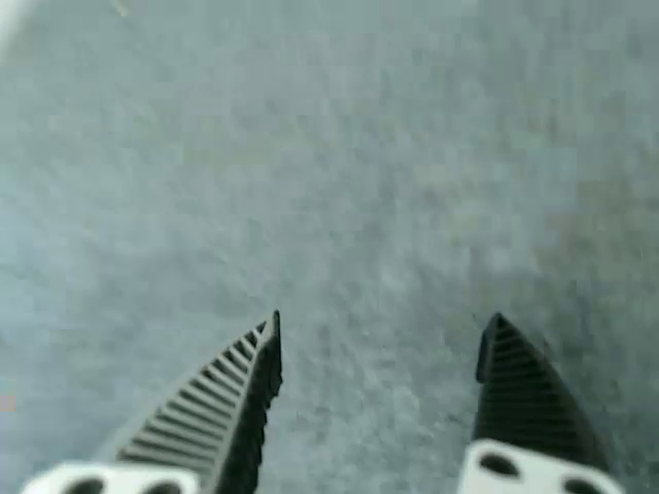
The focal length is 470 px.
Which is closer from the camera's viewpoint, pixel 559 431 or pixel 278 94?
pixel 559 431

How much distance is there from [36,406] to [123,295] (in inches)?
2.75

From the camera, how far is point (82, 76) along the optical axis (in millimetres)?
314

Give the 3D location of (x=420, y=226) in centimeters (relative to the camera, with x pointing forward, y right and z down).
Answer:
(23.9, 5.2, -0.8)

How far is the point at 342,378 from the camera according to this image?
0.703 feet

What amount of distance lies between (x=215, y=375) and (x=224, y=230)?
0.164 metres

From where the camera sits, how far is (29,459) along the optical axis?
235 millimetres

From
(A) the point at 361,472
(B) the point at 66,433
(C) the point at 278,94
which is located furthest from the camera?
(C) the point at 278,94

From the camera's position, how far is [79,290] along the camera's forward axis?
10.12 inches

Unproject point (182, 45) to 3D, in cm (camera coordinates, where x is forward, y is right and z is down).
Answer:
(30.9, -8.9, -12.9)

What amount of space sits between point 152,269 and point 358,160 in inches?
5.00

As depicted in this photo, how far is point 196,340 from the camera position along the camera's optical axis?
232 mm

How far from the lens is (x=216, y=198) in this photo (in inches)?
10.29

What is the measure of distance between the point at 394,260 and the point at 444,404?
0.229ft

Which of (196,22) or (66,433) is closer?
(66,433)

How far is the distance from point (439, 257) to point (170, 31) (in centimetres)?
23.4

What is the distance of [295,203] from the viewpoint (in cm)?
25.4

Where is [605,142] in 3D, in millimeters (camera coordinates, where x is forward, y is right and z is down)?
(240, 147, -51)

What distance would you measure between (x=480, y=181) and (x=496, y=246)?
1.48 inches

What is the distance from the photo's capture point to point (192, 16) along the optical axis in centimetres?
31.6

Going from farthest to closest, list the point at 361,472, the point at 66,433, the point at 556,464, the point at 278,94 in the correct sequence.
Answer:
1. the point at 278,94
2. the point at 66,433
3. the point at 361,472
4. the point at 556,464

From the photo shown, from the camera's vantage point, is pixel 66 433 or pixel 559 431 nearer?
pixel 559 431

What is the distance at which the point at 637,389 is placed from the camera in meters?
0.196
